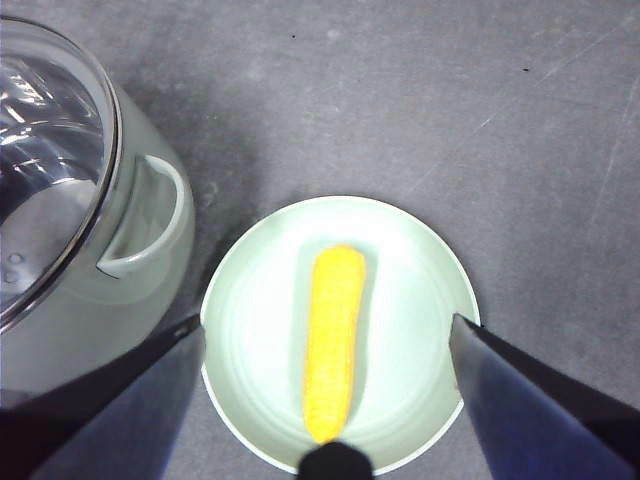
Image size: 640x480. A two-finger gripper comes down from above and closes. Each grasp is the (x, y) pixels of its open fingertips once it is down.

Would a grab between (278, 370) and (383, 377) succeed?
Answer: Yes

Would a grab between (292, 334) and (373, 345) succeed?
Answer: Yes

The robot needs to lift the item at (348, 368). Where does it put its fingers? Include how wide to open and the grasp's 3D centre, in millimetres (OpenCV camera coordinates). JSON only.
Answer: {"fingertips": [[295, 337], [370, 343]], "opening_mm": 55, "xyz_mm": [4, 75, 330]}

